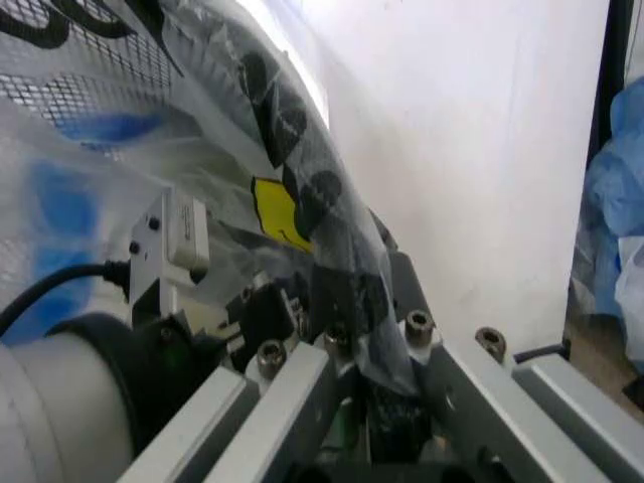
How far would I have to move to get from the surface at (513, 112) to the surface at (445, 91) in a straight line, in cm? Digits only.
10.2

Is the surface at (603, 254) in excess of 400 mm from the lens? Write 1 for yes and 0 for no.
1

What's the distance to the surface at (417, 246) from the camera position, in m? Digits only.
0.484

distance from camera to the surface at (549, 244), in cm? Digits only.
50.5

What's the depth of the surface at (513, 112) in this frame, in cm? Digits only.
43.9

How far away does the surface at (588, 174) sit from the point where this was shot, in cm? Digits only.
66.2

